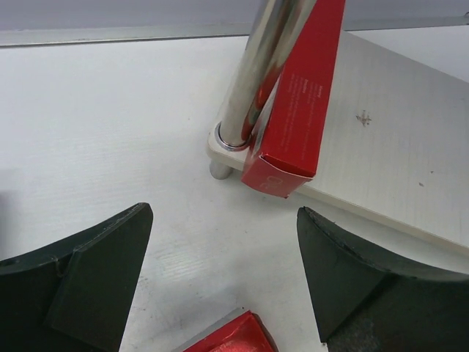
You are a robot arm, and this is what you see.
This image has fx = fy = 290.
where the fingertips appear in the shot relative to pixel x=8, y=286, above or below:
above
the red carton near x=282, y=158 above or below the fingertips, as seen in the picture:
above
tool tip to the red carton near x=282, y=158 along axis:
1.8 in
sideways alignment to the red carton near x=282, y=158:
right by 1.4 in
